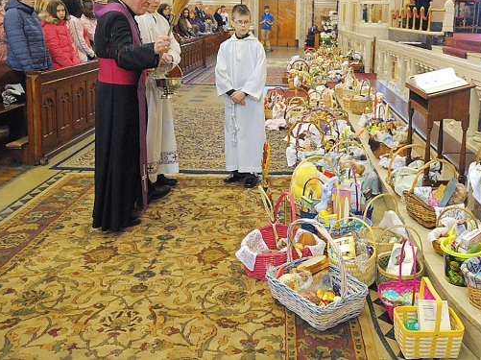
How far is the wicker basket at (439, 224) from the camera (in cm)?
339.3
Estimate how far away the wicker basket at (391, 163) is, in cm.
437.1
